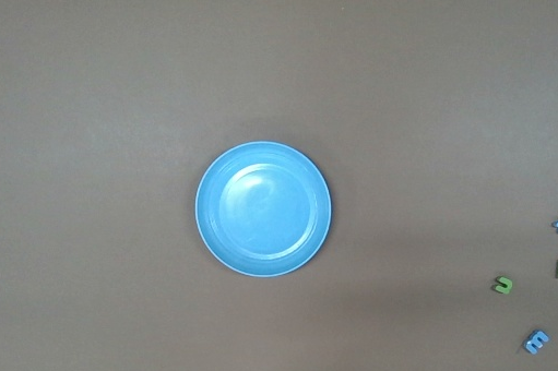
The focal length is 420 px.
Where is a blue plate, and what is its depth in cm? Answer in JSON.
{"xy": [262, 198], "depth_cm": 63.9}
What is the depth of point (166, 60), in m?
0.610
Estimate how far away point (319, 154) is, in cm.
63.6
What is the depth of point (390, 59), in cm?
61.9
